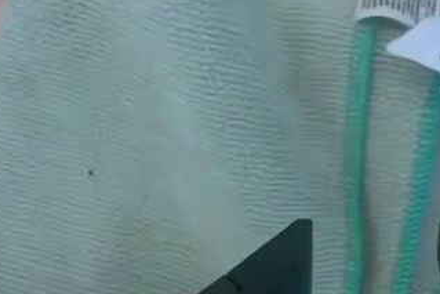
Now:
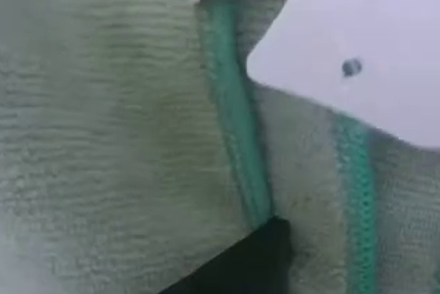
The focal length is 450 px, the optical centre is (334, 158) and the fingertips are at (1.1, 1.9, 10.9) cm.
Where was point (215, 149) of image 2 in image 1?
[337, 113]
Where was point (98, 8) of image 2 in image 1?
[292, 16]
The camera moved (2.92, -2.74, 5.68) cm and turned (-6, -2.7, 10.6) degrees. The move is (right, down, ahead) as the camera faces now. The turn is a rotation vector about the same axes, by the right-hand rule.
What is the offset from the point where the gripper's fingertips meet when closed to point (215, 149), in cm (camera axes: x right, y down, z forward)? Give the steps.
Same point in image 1: (337, 113)
Lens distortion: small
Without the rotation = (337, 113) rotated by (6, 2.7, -10.6) degrees = (345, 63)
Disparity in x = 345 - 215 = 130 px
Pixels from centre = 345 - 334 = 11 px
Depth = (focal length × move right - pixels from centre × move ahead) / disparity = (450 × 2.92 - 11 × 5.68) / 130 = (1314 - 62.48) / 130 = 1251.52 / 130 = 9.6 cm
Right of the camera = (x - centre x) × depth / focal length = (215 - 334) × 9.6 / 450 = -2.5 cm
Down from the camera = (y - centre y) × depth / focal length = (149 - 158) × 9.6 / 450 = -0.2 cm
From the fingertips = (right, down, depth) - fingertips = (-2.5, -0.2, 9.6) - (1.1, 1.9, 10.9) = (-3.6, -2.1, -1.3) cm
Would the fingertips close on that exact spot? no
